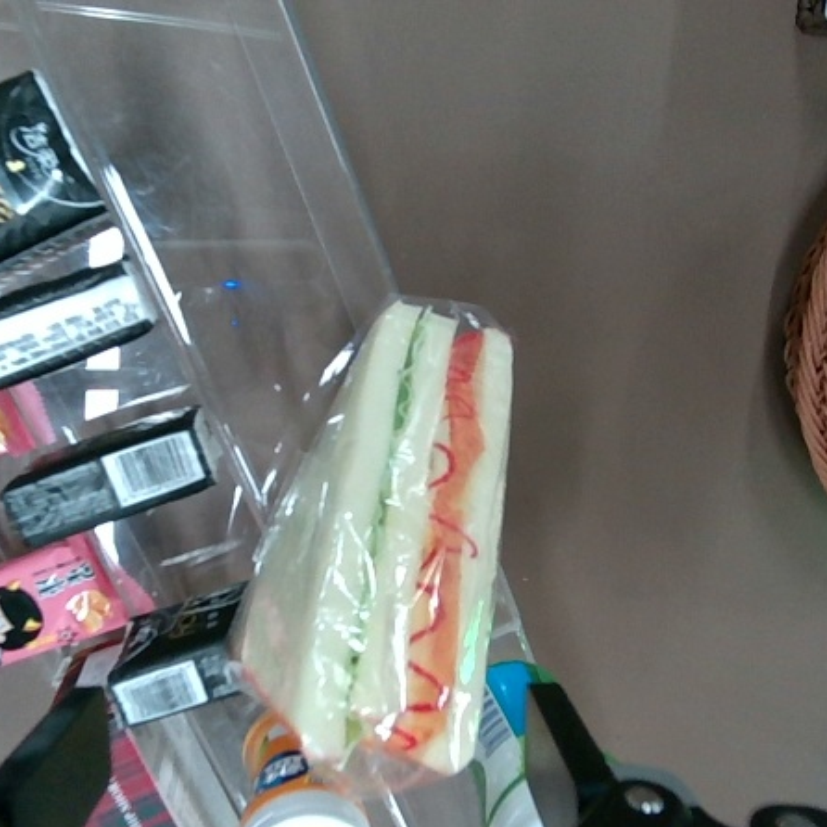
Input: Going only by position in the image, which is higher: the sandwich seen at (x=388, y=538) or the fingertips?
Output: The sandwich seen at (x=388, y=538)
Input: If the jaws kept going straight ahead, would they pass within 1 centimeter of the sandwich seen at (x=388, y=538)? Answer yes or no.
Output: No
